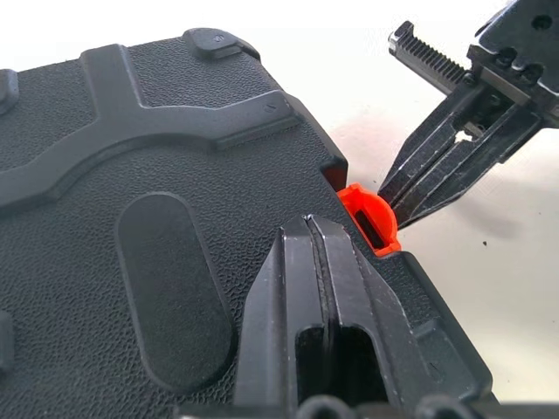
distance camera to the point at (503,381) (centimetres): 13.2
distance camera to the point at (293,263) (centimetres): 6.9
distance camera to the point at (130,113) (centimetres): 12.8
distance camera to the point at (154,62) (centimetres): 15.2
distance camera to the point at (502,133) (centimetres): 12.1
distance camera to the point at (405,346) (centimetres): 5.8
